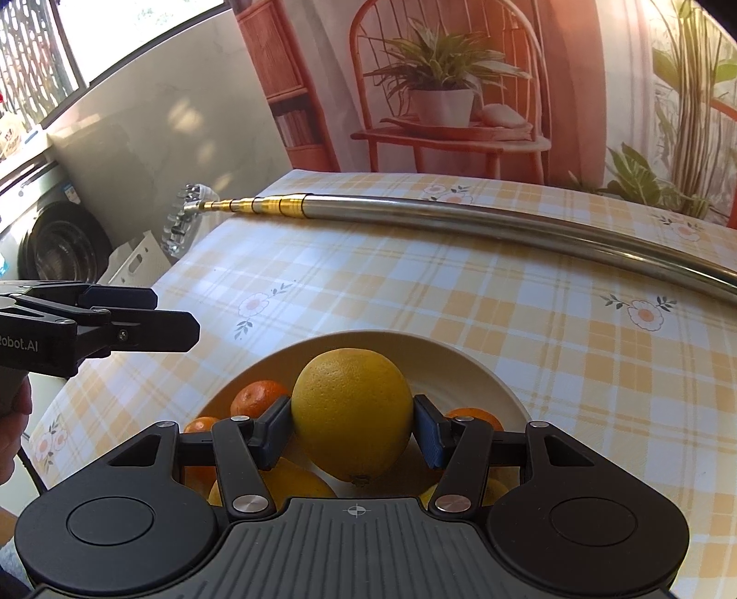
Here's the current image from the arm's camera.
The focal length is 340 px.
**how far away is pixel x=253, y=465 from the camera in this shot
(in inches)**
2.8

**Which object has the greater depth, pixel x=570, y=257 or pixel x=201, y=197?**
pixel x=201, y=197

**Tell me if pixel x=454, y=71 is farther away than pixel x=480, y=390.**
Yes.

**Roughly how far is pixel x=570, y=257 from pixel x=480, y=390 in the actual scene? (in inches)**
6.6

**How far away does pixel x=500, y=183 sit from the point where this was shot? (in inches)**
14.2

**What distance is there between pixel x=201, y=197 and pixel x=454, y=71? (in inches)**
21.4

